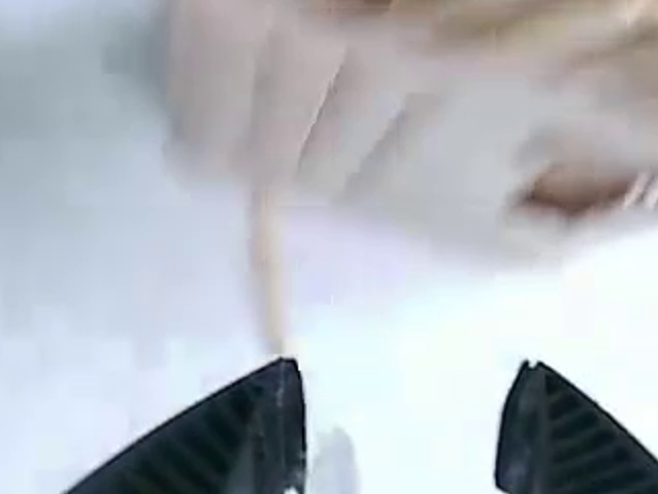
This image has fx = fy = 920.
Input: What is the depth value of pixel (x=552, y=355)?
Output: Depth: 313 mm.
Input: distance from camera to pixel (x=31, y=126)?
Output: 311 mm or so.
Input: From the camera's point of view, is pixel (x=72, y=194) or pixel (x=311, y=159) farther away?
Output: Pixel (x=72, y=194) is further.
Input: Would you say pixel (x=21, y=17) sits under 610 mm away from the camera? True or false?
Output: true
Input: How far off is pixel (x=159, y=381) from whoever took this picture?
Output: About 298 mm from the camera.
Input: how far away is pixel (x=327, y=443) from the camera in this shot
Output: 300 mm from the camera.
